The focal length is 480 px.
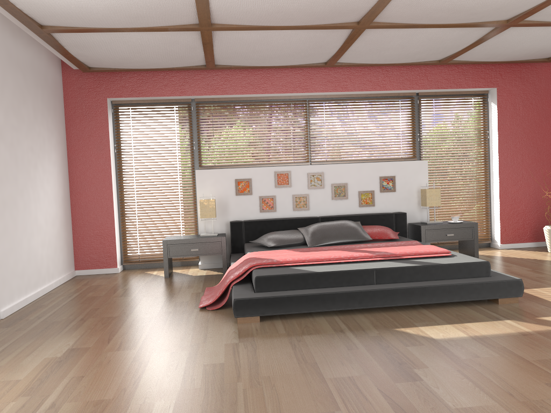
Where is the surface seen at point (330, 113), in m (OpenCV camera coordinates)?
(0.72, -1.21, 6.21)

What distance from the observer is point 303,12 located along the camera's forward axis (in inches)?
148

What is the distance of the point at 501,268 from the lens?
4.97 m

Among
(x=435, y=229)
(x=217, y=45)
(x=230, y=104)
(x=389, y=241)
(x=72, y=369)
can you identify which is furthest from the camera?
(x=230, y=104)

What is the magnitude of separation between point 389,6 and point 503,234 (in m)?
3.76

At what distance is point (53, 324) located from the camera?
3631mm

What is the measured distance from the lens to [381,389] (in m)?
2.24

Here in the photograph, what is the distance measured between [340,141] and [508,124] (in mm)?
2204

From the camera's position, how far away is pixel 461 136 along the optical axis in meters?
6.33

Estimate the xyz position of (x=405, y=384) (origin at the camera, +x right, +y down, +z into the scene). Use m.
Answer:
(0.62, 0.85, 2.29)

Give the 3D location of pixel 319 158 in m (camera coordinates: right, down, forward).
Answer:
(0.56, -0.61, 6.15)

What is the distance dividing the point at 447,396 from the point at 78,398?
172cm

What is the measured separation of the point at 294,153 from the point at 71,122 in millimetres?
2712

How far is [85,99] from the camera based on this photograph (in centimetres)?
566

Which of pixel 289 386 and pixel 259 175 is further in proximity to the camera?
pixel 259 175

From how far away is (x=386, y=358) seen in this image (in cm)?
263

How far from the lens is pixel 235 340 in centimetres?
306

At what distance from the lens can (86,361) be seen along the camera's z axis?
9.18ft

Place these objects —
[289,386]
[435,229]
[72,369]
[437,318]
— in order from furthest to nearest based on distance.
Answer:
[435,229]
[437,318]
[72,369]
[289,386]

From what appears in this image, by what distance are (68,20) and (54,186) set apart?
205 centimetres

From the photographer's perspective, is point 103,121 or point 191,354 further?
point 103,121

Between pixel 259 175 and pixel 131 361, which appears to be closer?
pixel 131 361

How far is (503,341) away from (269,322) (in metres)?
1.51
